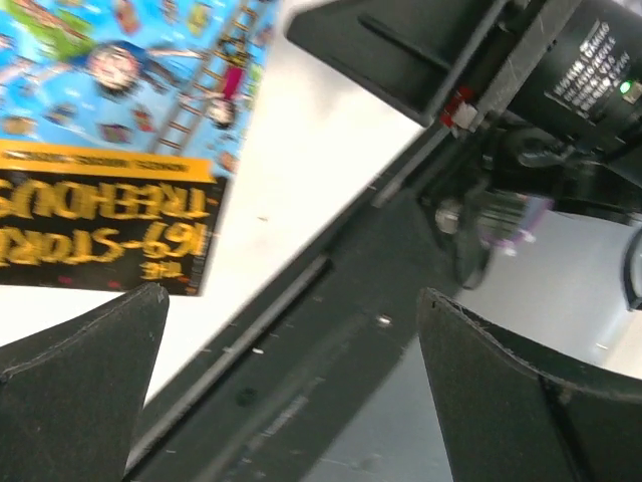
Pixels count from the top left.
**Is the surface at (45, 284) nearer to the point the photo was taken from than the surface at (399, 123)?**
yep

**Can you tell how far the surface at (490, 57) is from the camera, in inches?**
7.3 inches

**Say how far the surface at (180, 129) is from the surface at (45, 284). [inches]**
3.8 inches

**Tell me how far it is between the surface at (216, 188) and the surface at (490, 57). [inches]**
5.7 inches

**Less than 5 inches between the lens and the surface at (198, 79)?**
nope

**I'm trying to tell which is farther from the camera, the surface at (216, 188) or the surface at (352, 65).**
the surface at (216, 188)

**From the camera, how far is the surface at (180, 129), in inches?**
8.4 inches

